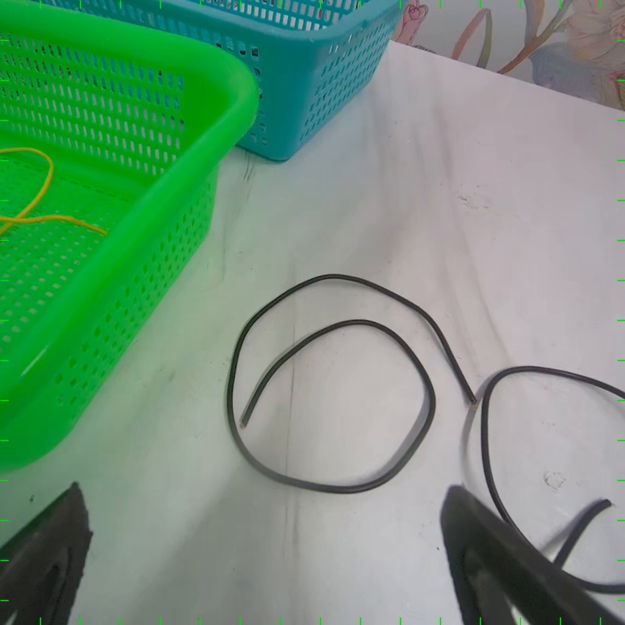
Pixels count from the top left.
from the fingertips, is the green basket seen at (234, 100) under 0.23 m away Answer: Yes
